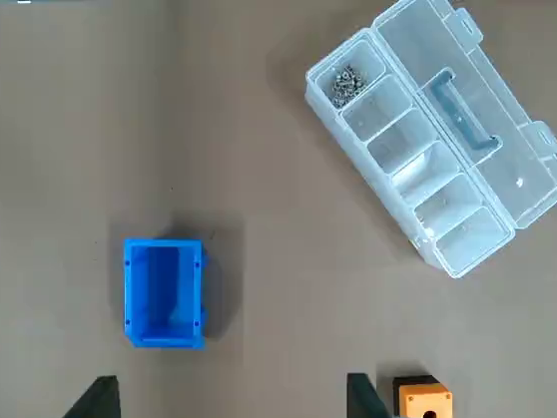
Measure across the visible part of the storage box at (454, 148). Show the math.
Actual size ≈ 34.4 cm
Edge pixels: (366, 28), (515, 230)
Size in pixels = √((515 - 366)² + (230 - 28)²) = 251 px
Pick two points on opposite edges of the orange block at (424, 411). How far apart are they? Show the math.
Actual size ≈ 7.9 cm
Edge pixels: (398, 411), (452, 411)
Size in pixels = 452 - 398 = 54 px
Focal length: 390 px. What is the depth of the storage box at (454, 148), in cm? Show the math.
Distance from the camera = focal length · actual size / size in pixels = 390 · 34.4 / 251 = 53.5 cm
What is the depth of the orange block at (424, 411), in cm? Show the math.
Distance from the camera = focal length · actual size / size in pixels = 390 · 7.9 / 54 = 57.1 cm
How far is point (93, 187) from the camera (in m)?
0.633
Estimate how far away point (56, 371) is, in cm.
66.0
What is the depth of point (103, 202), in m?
0.635
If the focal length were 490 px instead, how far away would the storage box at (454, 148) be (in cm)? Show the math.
Distance from the camera = focal length · actual size / size in pixels = 490 · 34.4 / 251 = 67.2 cm
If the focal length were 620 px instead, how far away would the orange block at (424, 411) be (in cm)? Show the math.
Distance from the camera = focal length · actual size / size in pixels = 620 · 7.9 / 54 = 90.7 cm
